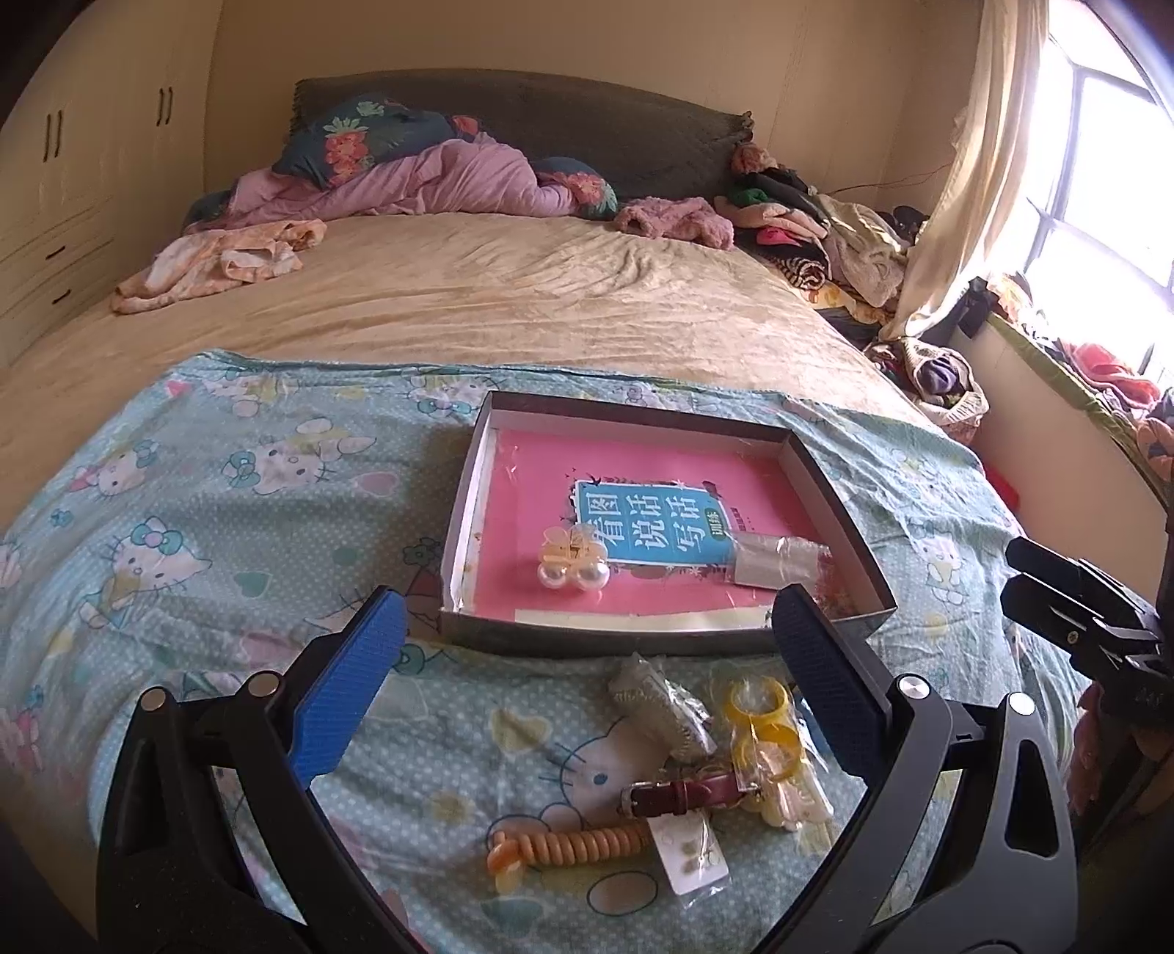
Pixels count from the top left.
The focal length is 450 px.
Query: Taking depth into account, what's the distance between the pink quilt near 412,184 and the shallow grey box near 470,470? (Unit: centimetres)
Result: I'd say 127.7 cm.
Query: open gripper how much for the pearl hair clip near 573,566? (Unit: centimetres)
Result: 4.2 cm, roughly.
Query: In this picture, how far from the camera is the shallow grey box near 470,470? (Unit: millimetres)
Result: I'd say 311 mm.
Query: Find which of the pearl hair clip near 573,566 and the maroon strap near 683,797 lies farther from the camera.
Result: I think the pearl hair clip.
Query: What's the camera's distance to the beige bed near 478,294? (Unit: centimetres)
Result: Somewhere near 65.6 cm.
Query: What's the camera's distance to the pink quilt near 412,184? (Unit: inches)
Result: I'd say 44.1 in.
